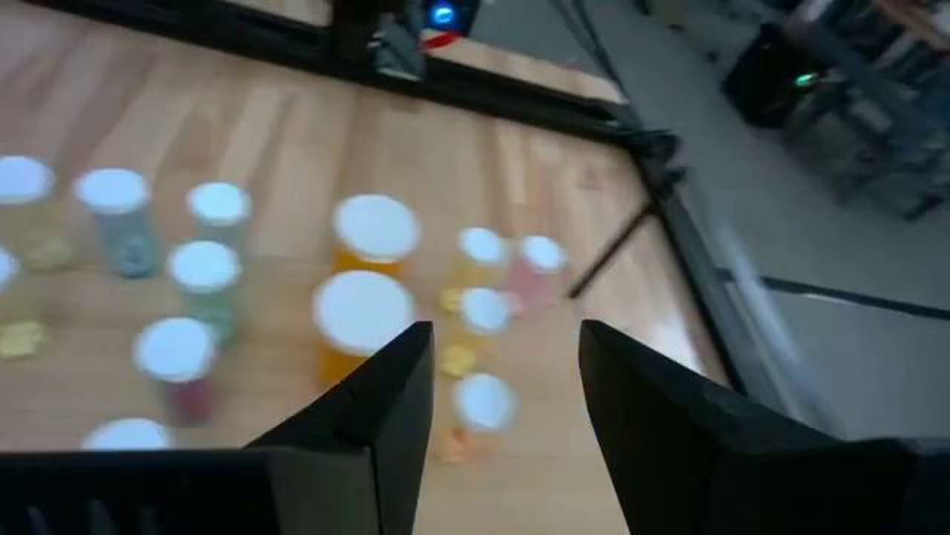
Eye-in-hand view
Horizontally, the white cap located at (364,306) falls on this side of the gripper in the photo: left
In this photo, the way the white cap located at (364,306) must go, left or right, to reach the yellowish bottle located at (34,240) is left.
